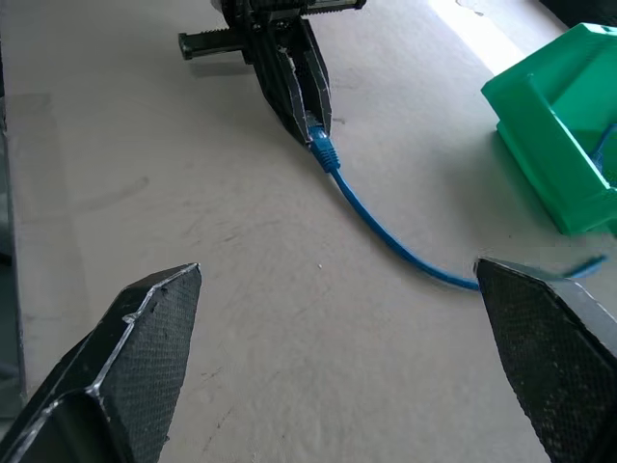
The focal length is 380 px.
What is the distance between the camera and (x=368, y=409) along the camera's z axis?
16.2cm

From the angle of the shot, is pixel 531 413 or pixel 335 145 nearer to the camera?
pixel 531 413

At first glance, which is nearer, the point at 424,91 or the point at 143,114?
the point at 143,114

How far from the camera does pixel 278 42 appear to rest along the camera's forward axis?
233 millimetres

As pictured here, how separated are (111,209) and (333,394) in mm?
137

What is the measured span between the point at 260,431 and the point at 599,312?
12.5 cm

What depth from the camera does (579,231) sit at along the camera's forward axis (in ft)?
0.773

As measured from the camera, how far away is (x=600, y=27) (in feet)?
0.816

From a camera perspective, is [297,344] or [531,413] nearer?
[531,413]

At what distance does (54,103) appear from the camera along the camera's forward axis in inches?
8.42

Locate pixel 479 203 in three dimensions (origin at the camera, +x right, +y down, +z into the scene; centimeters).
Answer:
(11.5, -1.9, 24.6)

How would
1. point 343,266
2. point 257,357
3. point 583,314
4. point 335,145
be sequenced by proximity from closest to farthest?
point 583,314 → point 257,357 → point 343,266 → point 335,145

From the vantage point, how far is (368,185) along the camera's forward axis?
23.1cm

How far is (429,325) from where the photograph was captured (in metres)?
0.189

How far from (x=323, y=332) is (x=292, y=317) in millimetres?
16

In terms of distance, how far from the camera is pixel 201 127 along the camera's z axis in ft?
0.744

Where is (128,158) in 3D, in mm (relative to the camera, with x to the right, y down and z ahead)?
(-95, -40, 205)

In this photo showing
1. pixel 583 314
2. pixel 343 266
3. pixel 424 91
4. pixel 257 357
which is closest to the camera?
pixel 583 314

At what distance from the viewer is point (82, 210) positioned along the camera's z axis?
0.600ft

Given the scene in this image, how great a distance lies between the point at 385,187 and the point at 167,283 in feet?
0.578

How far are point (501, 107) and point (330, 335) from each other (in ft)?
0.665

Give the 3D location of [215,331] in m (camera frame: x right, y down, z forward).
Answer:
(-0.038, 0.043, 0.165)

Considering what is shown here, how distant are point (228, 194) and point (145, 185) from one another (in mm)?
43
